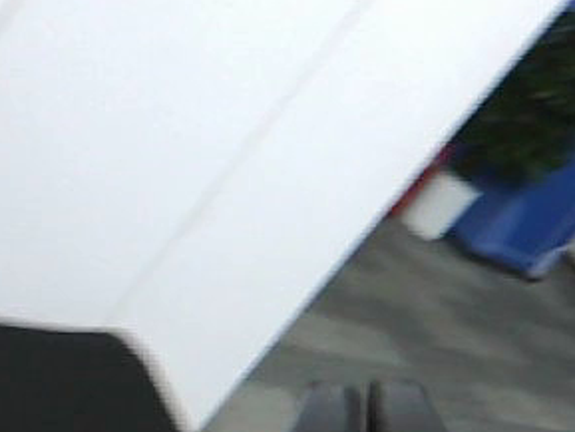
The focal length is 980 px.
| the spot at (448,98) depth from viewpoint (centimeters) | 150.4 |
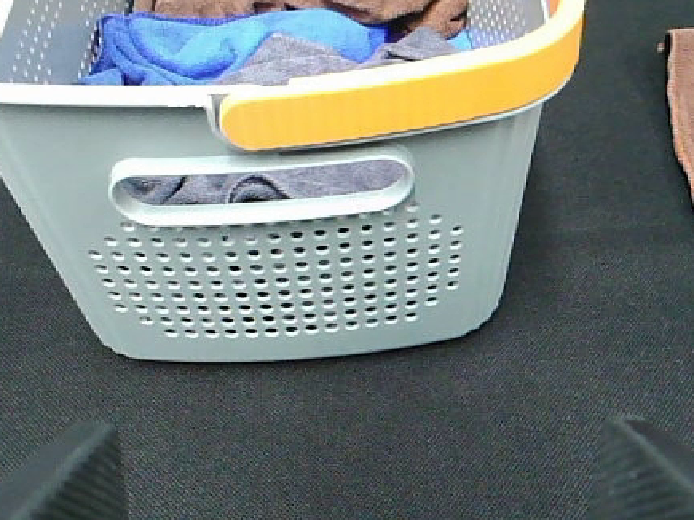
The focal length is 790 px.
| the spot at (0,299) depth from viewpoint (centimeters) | 47.4 |
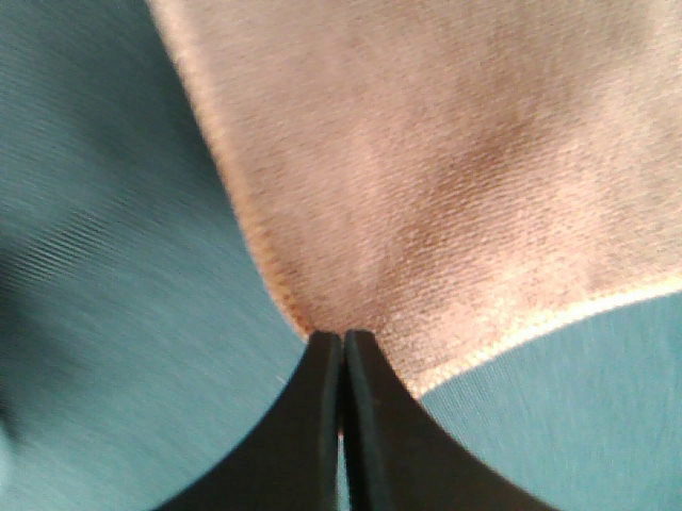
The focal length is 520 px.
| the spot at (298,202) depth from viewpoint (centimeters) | 15.0 |
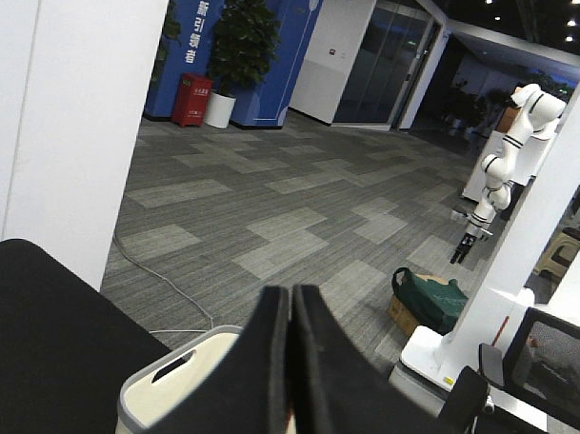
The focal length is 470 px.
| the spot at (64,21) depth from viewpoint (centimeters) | 103.4 |
